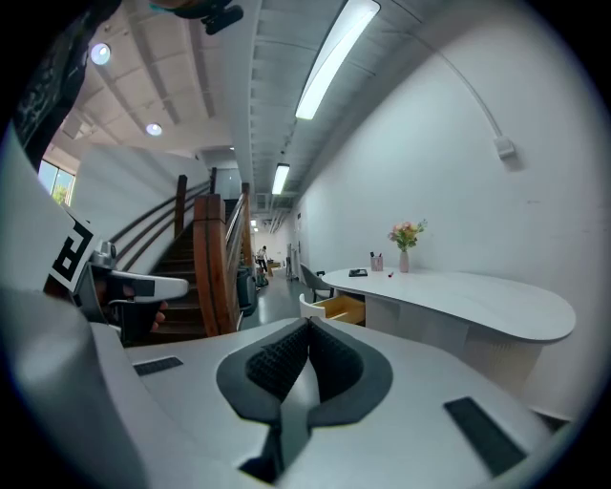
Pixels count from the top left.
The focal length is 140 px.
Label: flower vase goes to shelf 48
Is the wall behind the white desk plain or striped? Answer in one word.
Plain
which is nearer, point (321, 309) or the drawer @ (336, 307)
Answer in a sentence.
Point (321, 309) is nearer.
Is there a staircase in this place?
Yes, there is a staircase on the left side.
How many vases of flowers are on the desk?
There is one vase of flowers on the desk.
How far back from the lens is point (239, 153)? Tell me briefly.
Roughly 189.6 centimeters.
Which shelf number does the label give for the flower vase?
The label says the flower vase goes to shelf 48.
